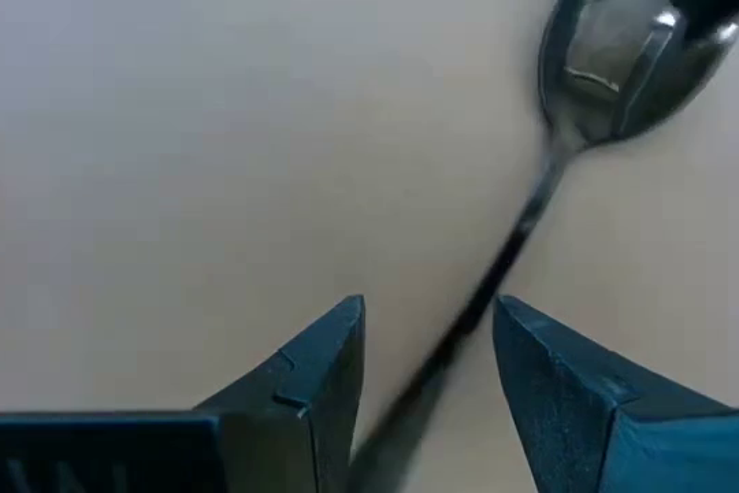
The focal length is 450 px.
How much do the fingers need to go left or right to get in line with the spoon near (x=605, y=82)?
a. left 45 millimetres
b. right 45 millimetres
b
Identify whether the end effector should move up or down in the wrist image to point at the spoon near (x=605, y=82).
a. down
b. up
b
remaining TCP advance to the spoon near (x=605, y=82)?
a. 66 millimetres
b. 32 millimetres
c. 138 millimetres
b
